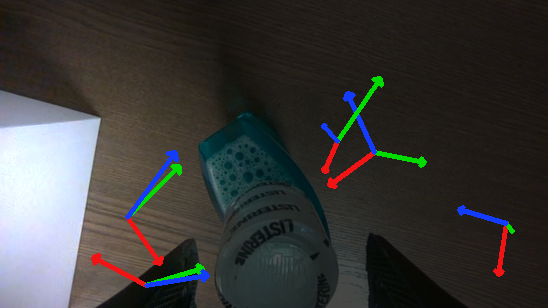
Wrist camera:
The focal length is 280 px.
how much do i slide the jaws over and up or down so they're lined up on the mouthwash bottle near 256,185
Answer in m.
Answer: 0.005 left / 0.024 up
